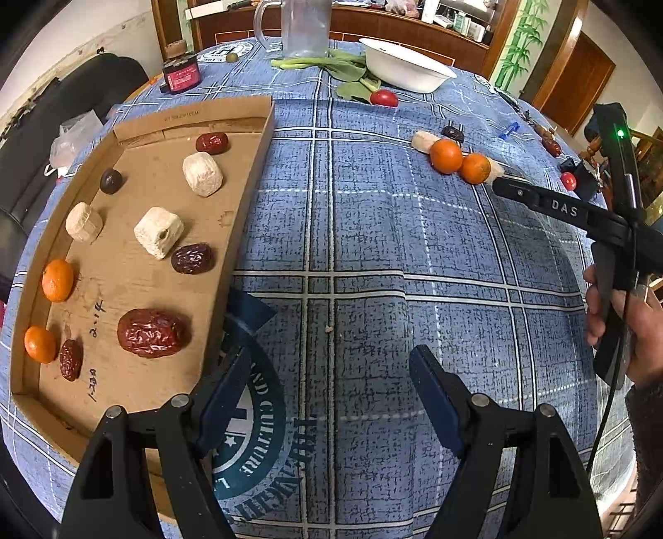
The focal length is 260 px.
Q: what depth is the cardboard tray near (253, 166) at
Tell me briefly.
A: From the viewpoint of this photo, the cardboard tray near (253, 166) is 14.8 cm away.
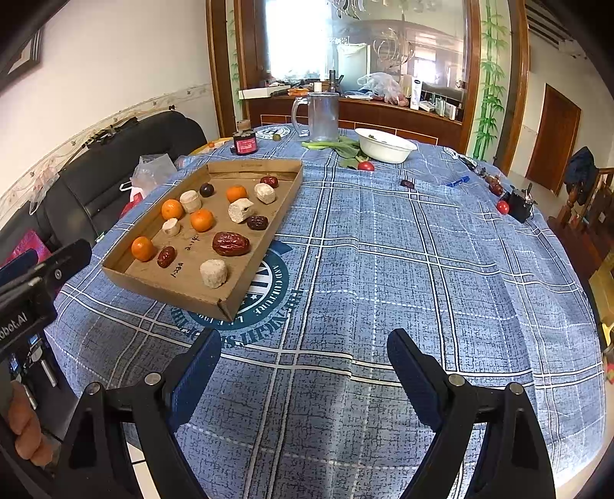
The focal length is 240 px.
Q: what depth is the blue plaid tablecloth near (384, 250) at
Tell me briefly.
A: From the viewpoint of this photo, the blue plaid tablecloth near (384, 250) is 28.1 cm away.
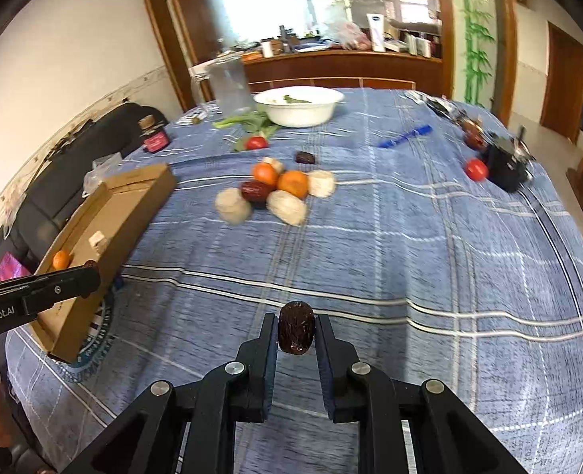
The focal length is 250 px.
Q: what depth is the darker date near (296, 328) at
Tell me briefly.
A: From the viewpoint of this photo, the darker date near (296, 328) is 11.3 cm away.
